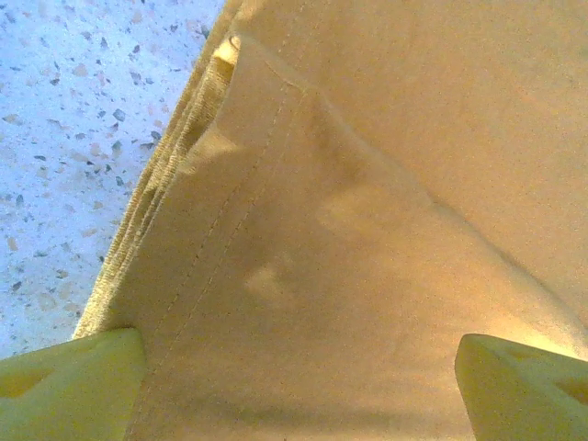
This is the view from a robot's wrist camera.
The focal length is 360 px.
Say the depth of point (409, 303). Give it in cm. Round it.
Looks like 13cm.
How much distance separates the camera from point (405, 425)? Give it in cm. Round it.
Its depth is about 14cm.
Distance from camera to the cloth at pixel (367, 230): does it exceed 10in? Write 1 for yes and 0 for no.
0
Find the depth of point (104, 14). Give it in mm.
The depth is 88mm.
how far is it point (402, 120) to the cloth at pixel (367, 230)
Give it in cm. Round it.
The distance is about 4cm.
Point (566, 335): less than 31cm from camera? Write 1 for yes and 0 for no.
1
